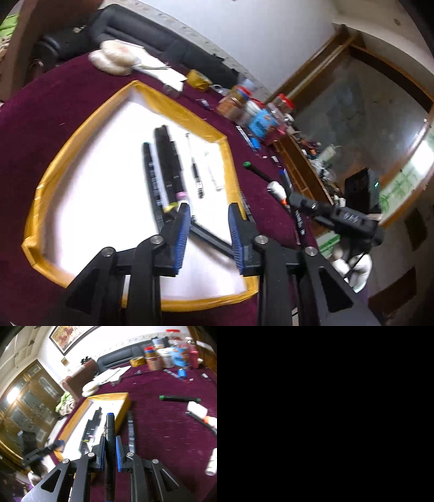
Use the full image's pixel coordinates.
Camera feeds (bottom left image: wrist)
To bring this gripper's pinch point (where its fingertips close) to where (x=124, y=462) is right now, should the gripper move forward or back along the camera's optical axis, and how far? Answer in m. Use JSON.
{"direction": "back", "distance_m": 0.061}

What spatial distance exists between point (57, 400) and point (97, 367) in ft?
6.879

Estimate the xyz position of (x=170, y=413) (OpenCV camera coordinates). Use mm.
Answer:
(172, -12, 187)

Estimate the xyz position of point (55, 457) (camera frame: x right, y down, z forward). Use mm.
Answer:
(-250, 189, 299)

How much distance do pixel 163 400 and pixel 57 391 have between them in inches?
133.94

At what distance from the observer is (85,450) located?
24.8 cm

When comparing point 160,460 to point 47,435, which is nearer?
point 160,460

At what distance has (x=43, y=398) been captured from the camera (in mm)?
2244

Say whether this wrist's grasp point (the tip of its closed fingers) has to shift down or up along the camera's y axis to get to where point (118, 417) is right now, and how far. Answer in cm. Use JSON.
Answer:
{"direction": "up", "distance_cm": 3.7}

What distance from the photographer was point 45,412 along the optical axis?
2.348 metres

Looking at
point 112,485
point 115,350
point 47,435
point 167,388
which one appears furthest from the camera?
point 47,435

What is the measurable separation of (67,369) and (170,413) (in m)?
2.821

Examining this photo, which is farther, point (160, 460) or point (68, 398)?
point (68, 398)

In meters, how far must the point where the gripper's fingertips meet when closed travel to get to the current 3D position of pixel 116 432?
0.109

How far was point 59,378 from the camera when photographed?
247.7 centimetres

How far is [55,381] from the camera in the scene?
259.6 cm

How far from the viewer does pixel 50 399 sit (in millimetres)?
2470

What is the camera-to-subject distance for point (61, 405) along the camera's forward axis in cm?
205.9

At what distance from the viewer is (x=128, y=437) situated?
213 millimetres

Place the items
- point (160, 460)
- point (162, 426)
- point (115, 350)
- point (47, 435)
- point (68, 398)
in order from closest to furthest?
point (160, 460) → point (162, 426) → point (115, 350) → point (68, 398) → point (47, 435)

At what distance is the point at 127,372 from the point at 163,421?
41.2 cm

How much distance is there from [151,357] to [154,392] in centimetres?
21.2

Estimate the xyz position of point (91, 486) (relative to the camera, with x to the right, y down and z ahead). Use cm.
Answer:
(-4.6, 18.5, 16.3)

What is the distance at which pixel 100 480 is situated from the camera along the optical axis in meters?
0.168

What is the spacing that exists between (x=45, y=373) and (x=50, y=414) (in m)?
1.598

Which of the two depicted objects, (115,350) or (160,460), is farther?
(115,350)

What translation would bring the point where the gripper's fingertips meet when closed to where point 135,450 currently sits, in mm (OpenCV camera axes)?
(59, 40, 48)
